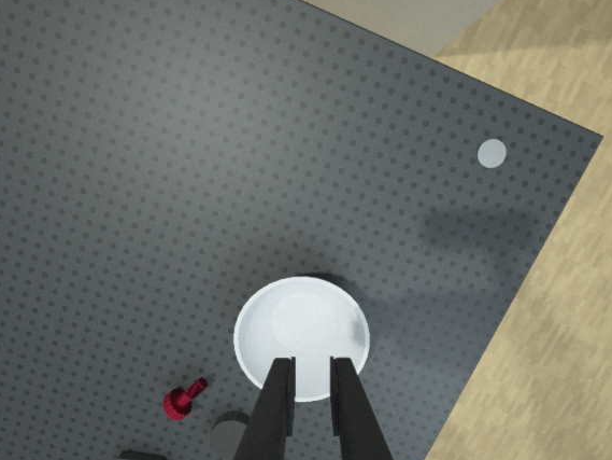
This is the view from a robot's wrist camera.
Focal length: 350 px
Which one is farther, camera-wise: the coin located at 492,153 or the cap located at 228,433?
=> the cap
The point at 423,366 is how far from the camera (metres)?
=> 0.297 meters
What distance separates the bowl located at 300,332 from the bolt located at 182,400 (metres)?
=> 0.111 meters
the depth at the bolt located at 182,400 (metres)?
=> 0.290 meters
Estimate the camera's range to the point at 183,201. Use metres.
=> 0.273 meters
